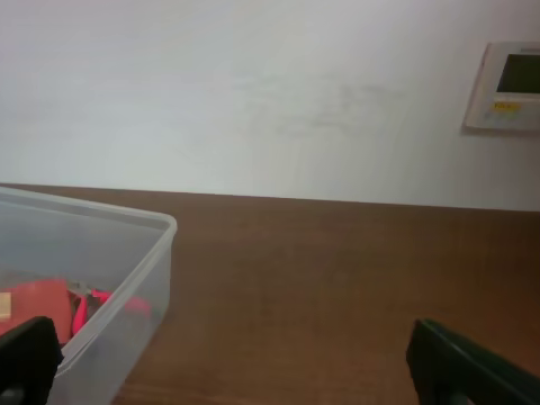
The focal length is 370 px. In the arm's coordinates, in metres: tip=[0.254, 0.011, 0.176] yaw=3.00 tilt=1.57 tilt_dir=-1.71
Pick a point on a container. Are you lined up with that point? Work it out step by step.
Container: pixel (26, 232)
Going straight down, the gripper lands: below the image
Offset right in the image ≈ -0.219 m
Offset up in the image ≈ 0.273 m
Image right, in the arm's axes = (cos(yaw), sin(yaw)) = (cos(3.00), sin(3.00)) = (-0.990, 0.141)
Image up, in the arm's axes = (-sin(yaw), cos(yaw)) = (-0.141, -0.990)
Move = offset right × image right + offset up × image up = -0.219 × (-0.990, 0.141) + 0.273 × (-0.141, -0.990) = (0.178, -0.301) m
New position = tip + move = (0.254, 0.011) + (0.178, -0.301) = (0.432, -0.290) m
Length of the move = √(0.178² + (-0.301)²) = 0.350 m
Lined up (within 0.02 m)? 0.350 ≥ 0.02, so no
